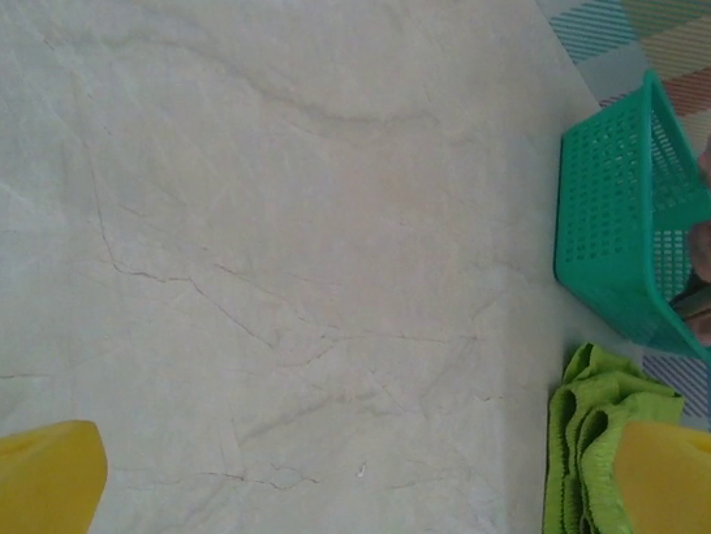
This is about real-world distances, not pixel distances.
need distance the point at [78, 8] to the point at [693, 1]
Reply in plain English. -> Around 62.9 cm.
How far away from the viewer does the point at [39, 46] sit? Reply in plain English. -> I'd say 20.4 cm.
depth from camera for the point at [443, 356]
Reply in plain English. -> 39.2 cm or so.
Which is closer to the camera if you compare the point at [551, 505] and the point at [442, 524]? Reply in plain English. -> The point at [442, 524], I think.
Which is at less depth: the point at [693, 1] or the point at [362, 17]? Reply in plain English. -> I'd say the point at [362, 17].
